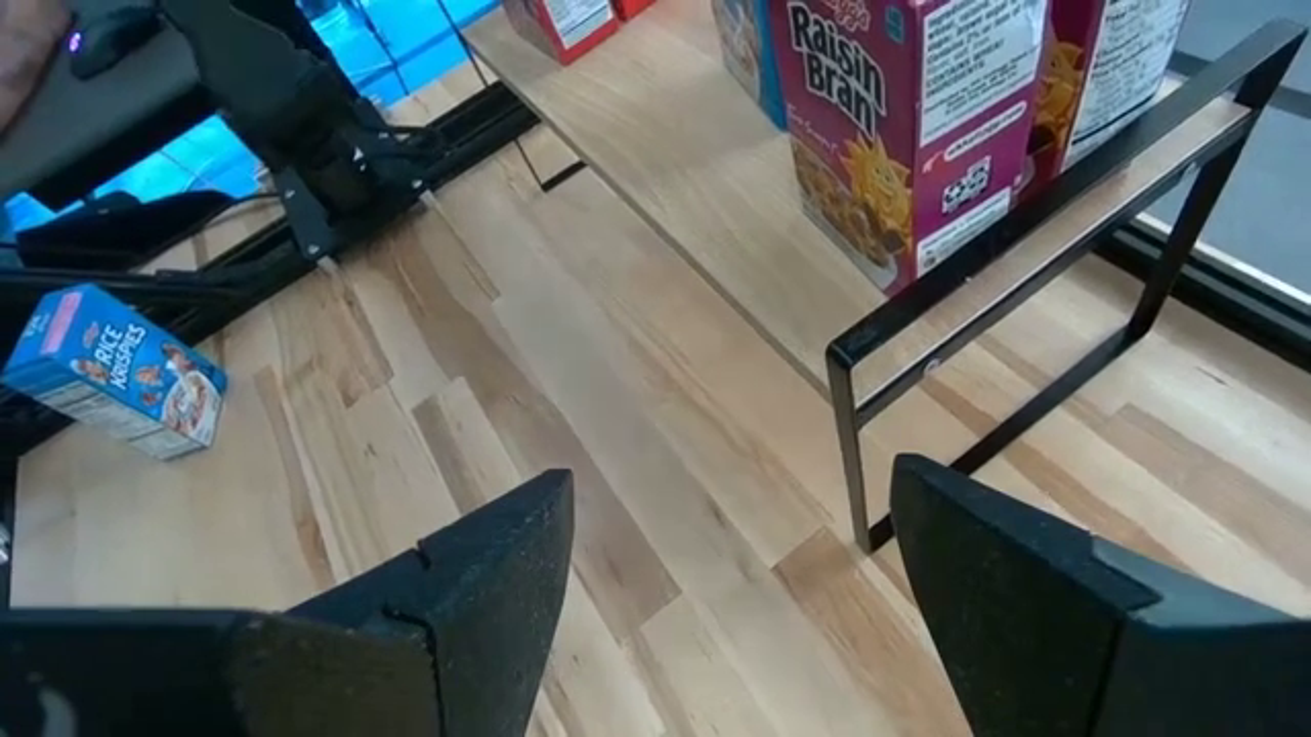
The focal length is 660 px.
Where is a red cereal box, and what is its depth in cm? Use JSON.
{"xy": [558, 33], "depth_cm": 38.7}
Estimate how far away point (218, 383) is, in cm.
53.7
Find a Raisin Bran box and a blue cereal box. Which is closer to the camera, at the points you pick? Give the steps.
Raisin Bran box: pixel (908, 72), depth ≈ 15.8 cm
Blue cereal box: pixel (103, 367), depth ≈ 43.6 cm
Comparison: 15.8 < 43.6
Closer to the camera: Raisin Bran box
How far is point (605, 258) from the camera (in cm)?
51.3
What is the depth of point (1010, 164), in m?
0.197
